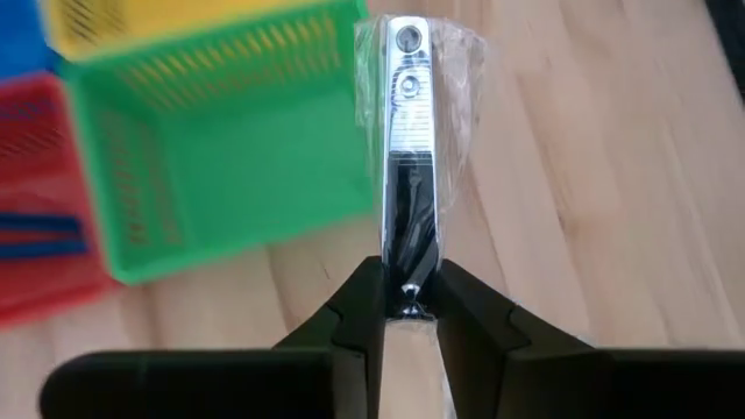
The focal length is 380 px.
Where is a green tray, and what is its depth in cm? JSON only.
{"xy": [221, 140], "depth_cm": 23.5}
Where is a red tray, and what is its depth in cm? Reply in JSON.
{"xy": [48, 284], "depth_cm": 22.0}
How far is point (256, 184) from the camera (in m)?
0.234
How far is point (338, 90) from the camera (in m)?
0.241
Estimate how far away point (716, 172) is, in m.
0.251
